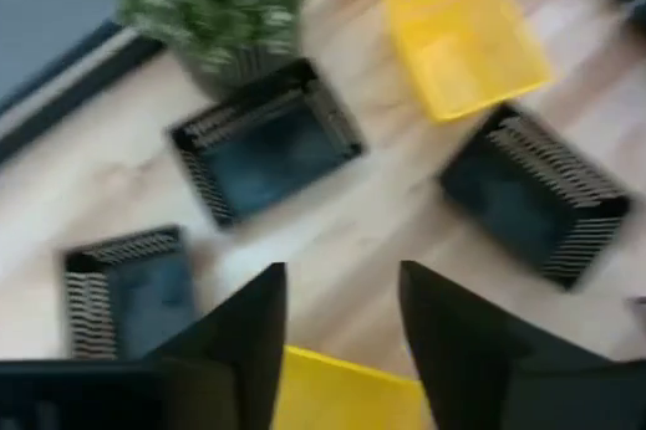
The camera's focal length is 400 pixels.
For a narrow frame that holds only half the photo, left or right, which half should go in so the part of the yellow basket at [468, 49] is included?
right
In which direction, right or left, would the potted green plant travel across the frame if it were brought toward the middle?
right
